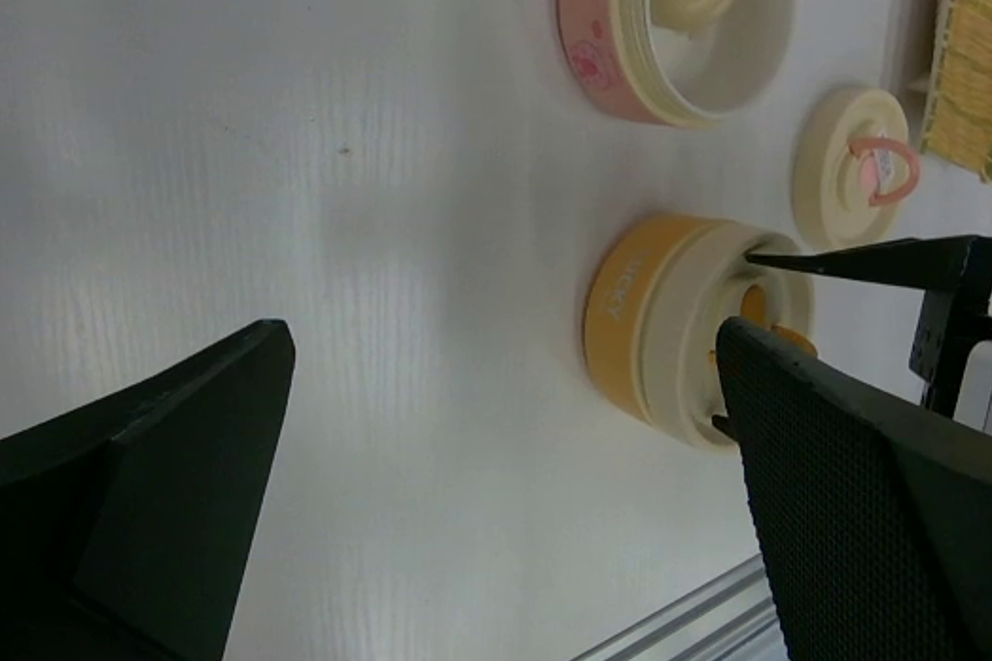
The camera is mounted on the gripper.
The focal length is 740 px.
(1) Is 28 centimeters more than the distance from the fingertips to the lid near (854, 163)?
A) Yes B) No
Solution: B)
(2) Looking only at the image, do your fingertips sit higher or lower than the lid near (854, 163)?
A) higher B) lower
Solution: B)
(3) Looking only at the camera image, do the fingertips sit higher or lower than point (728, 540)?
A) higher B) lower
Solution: A)
